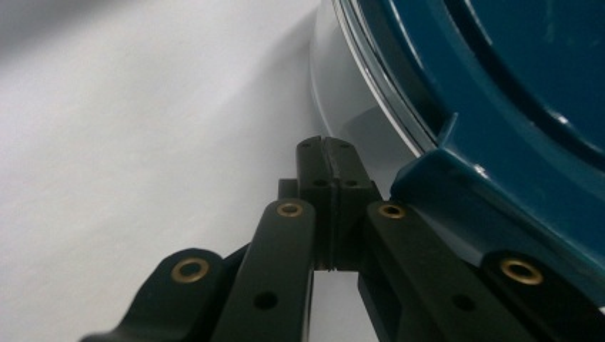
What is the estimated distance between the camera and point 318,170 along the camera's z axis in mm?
94

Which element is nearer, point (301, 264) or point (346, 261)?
point (301, 264)

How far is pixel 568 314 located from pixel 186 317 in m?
0.064

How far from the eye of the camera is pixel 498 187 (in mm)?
63

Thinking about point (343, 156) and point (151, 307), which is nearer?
point (151, 307)

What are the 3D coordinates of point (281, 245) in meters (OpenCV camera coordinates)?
(-0.004, 0.016, 0.066)

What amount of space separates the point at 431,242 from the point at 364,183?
0.027 m

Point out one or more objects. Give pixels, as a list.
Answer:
- dark blue clip-on lid (514, 91)

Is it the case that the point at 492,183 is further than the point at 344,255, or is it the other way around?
the point at 344,255

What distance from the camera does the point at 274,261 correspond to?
62 millimetres

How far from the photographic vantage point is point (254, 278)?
5.7 centimetres

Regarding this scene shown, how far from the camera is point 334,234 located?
0.285ft

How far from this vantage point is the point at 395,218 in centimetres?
7.6

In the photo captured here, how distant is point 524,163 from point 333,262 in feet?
0.171

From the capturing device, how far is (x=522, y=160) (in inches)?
2.55

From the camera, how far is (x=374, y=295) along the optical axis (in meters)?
0.075

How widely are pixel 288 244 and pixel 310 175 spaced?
29mm

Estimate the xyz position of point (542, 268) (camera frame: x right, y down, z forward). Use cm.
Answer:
(4.8, 2.0, 6.2)
